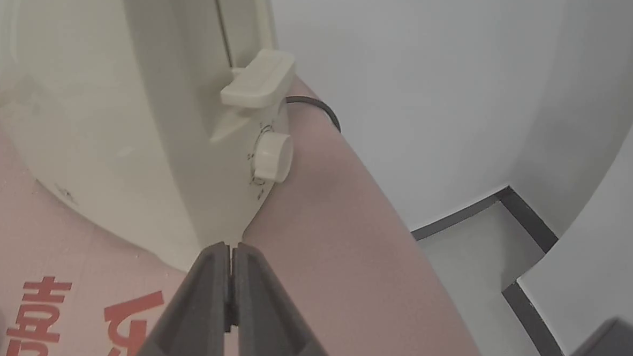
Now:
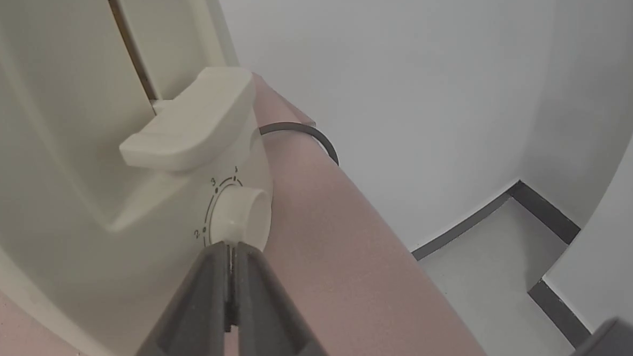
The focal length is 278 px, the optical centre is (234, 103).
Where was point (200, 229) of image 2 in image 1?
[250, 155]
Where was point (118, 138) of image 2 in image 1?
[216, 86]
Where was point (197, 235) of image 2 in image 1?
[248, 158]
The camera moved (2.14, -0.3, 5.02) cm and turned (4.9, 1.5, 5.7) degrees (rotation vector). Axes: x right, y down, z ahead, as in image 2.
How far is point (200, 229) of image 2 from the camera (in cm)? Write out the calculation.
In image 1: (250, 155)
Lens distortion: too large to triangulate
Depth by eye ≈ 9.2 cm
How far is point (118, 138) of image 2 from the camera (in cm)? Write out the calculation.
In image 1: (216, 86)
Lens distortion: small
Corrected for the turn = (216, 86) rotated by (-4.9, -1.5, -5.7) degrees = (208, 112)
Shift in x = 208 − 118 = 90 px
Pixels from centre = 208 − 234 = -26 px
Depth = (focal length × move right − pixels from centre × move ahead) ÷ shift = (278 × 2.14 − (-26) × 5.02) ÷ 90 = (594.92 − (-130.52)) ÷ 90 = 725.44 ÷ 90 = 8.1 cm
